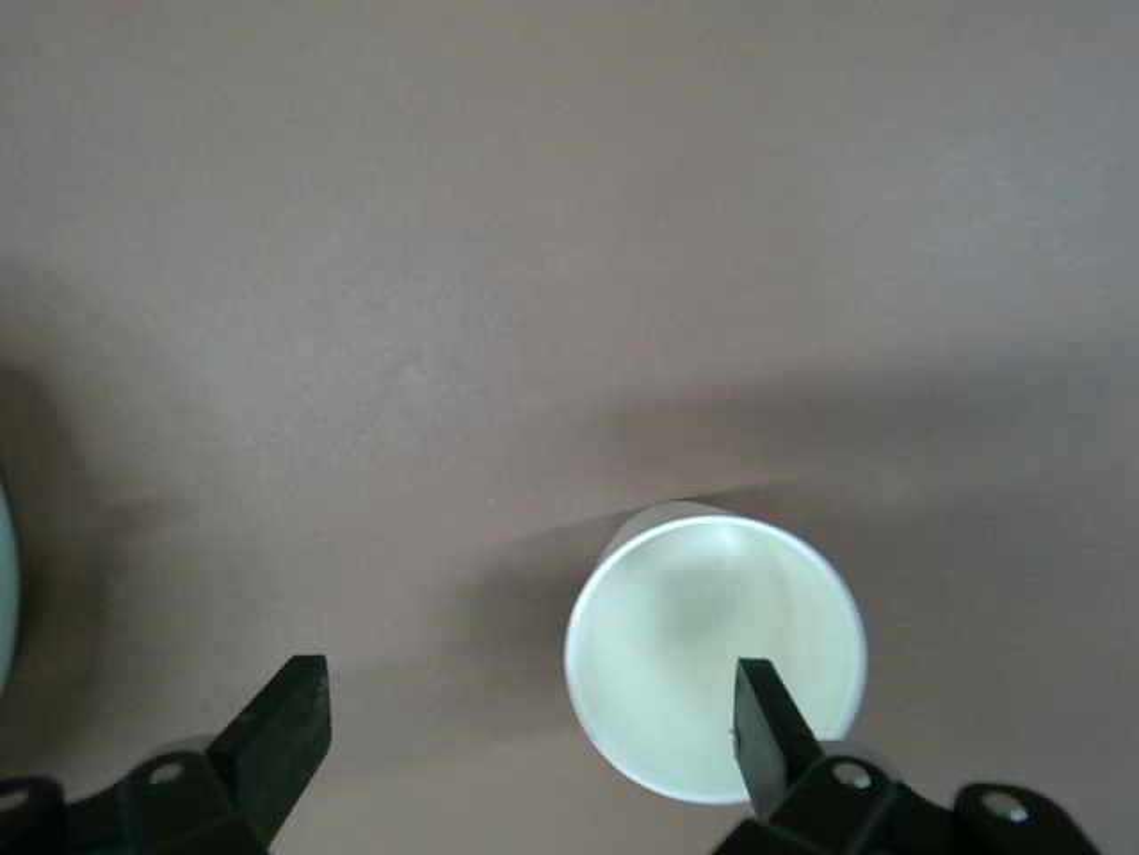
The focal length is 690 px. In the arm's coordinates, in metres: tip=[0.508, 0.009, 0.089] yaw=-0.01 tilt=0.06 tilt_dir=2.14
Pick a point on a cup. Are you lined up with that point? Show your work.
Cup: at (694, 588)
Spot straight below the gripper: (557, 591)
Offset right in the picture ≈ 0.052 m
Offset up in the picture ≈ 0.002 m
Picture right, in the arm's axes = (cos(yaw), sin(yaw)) = (cos(-0.01), sin(-0.01)) = (1.000, -0.010)
Picture up, in the arm's axes = (-sin(yaw), cos(yaw)) = (0.010, 1.000)
Move = offset right * picture right + offset up * picture up = 0.052 * (1.000, -0.010) + 0.002 * (0.010, 1.000) = (0.052, 0.001) m
Target = tip + move = (0.508, 0.009) + (0.052, 0.001) = (0.560, 0.010) m
Length of the move = sqrt(0.052^2 + 0.001^2) = 0.052 m
Lined up (within 0.02 m)? 0.052 >= 0.02, so no
